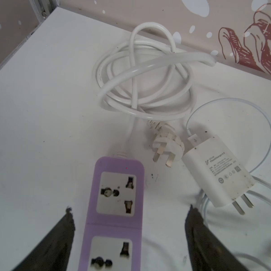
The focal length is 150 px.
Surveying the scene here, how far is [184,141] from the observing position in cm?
20.0

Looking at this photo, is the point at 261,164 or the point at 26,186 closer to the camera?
the point at 26,186

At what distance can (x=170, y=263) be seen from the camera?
0.15m

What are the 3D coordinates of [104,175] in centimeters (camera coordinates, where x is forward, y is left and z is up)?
(14.3, 3.0, -3.5)

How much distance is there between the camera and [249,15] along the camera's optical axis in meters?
0.23

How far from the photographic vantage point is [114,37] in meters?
0.25

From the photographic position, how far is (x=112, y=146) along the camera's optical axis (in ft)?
0.61

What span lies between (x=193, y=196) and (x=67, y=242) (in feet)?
0.45

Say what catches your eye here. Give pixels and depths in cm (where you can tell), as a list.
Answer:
- white charger (217, 173): 15.9 cm
- purple power strip (118, 164): 14.8 cm
- white three-pin plug (166, 148): 17.1 cm
- thick white cord (147, 77)

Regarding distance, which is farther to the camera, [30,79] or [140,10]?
[140,10]

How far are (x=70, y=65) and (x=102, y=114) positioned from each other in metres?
0.09

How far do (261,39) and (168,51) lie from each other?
0.497 feet

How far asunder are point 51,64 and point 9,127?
0.340 ft

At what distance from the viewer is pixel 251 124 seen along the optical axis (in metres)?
0.22

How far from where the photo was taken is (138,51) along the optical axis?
24.8 centimetres

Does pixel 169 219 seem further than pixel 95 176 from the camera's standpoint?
Yes

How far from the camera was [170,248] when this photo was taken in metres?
0.16

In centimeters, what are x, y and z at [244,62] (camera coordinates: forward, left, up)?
(28.9, -20.1, 12.7)
